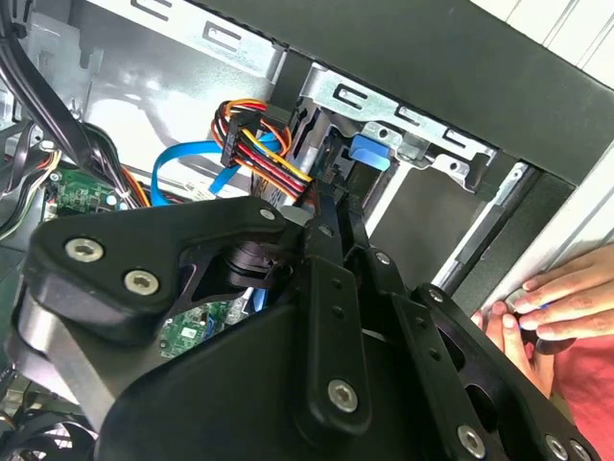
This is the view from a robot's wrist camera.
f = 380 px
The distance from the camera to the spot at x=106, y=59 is 26.9 cm.
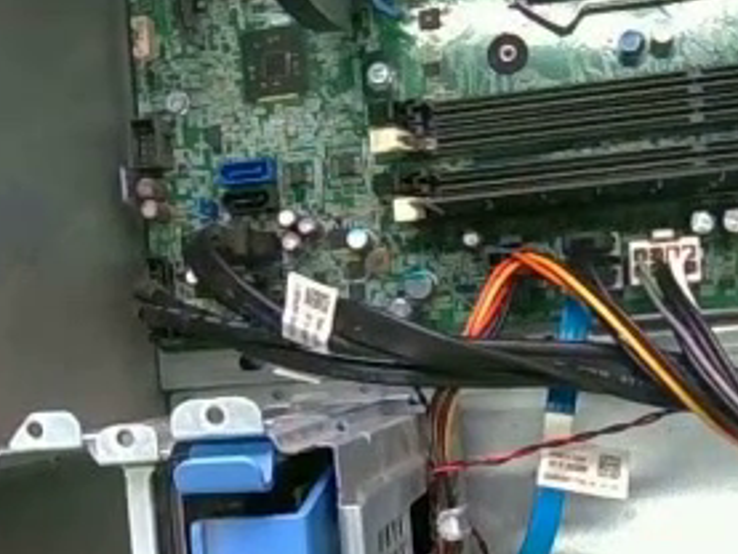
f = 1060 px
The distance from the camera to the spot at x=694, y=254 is 28.5 cm.
